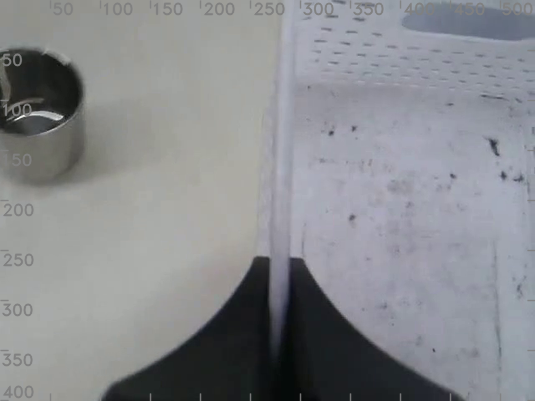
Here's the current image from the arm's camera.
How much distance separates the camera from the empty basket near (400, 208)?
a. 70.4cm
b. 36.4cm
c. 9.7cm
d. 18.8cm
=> d. 18.8cm
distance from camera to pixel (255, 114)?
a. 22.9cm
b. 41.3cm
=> b. 41.3cm
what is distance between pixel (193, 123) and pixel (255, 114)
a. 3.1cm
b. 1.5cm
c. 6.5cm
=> c. 6.5cm
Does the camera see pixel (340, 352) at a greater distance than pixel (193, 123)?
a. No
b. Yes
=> a. No
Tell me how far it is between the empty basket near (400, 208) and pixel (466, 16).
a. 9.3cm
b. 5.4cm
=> a. 9.3cm
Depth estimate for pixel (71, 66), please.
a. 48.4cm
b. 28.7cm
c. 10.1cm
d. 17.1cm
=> b. 28.7cm
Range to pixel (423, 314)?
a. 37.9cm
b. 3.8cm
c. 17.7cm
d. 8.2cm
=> c. 17.7cm
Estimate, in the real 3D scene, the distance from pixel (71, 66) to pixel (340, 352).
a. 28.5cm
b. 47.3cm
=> a. 28.5cm
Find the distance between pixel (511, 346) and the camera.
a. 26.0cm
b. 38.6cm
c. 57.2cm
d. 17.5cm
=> d. 17.5cm
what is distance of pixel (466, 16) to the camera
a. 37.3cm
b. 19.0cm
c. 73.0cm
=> b. 19.0cm
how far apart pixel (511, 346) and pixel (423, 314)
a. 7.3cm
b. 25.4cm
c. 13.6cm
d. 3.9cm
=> d. 3.9cm
